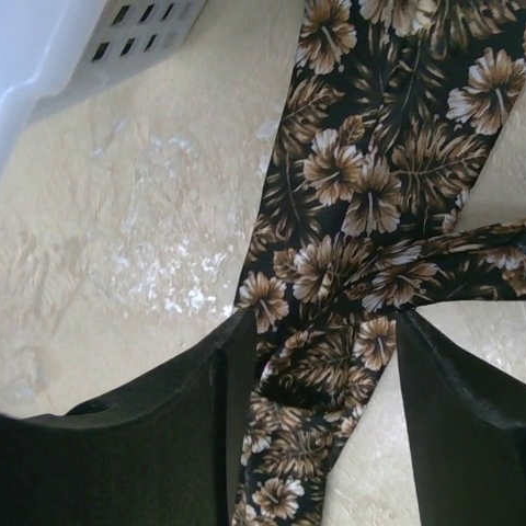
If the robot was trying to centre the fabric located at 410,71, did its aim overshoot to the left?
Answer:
yes
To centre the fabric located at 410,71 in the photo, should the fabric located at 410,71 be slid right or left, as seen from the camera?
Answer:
left
